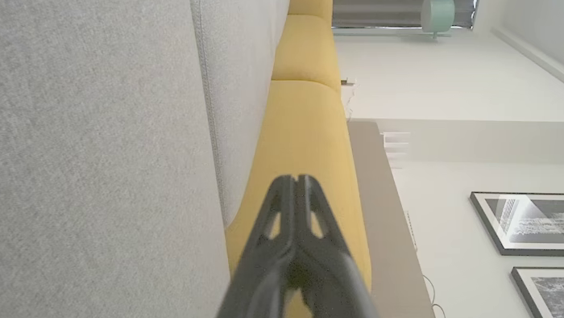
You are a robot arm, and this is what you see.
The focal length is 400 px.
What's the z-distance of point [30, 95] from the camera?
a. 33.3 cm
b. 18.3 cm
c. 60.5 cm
b
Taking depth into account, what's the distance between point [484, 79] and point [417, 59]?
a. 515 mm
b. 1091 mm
a
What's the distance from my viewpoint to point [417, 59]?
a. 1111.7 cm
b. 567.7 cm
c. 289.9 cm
c
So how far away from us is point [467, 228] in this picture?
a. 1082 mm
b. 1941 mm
b
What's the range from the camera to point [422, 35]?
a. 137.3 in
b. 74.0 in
a
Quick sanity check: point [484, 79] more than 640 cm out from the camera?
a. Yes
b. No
b
